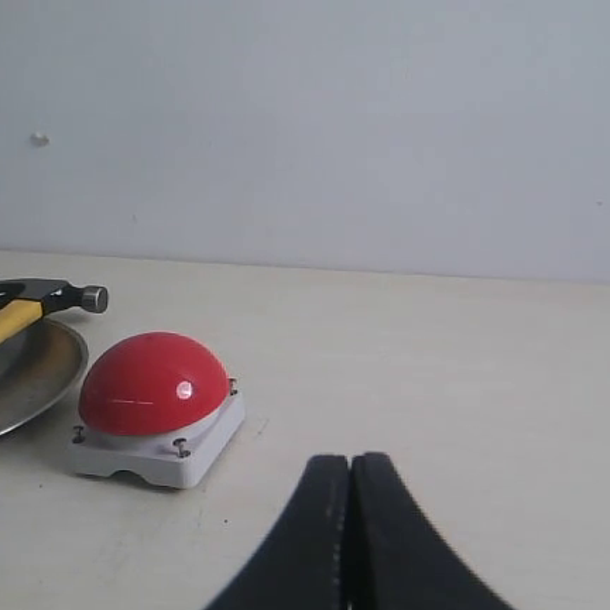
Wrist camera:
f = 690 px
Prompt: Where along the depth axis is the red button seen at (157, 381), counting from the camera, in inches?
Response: 16.8 inches.

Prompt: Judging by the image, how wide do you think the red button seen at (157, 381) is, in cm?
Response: 8.9 centimetres.

